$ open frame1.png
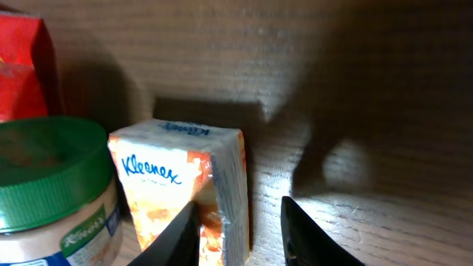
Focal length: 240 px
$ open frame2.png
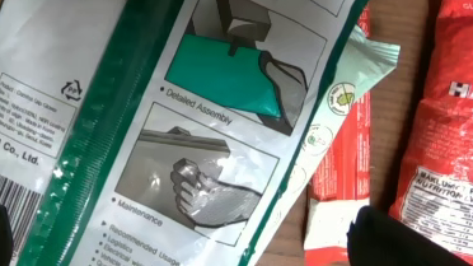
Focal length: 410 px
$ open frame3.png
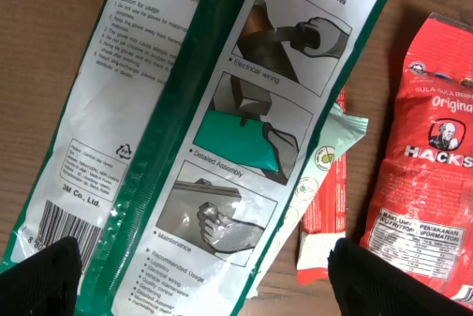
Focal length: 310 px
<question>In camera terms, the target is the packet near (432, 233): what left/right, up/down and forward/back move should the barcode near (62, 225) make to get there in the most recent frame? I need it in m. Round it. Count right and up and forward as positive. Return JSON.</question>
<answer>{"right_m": 0.20, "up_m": 0.00, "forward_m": 0.00}</answer>
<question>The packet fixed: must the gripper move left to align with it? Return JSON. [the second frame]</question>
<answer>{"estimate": true}</answer>
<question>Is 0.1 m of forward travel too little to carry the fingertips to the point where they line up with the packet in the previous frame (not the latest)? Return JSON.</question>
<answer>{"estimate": false}</answer>
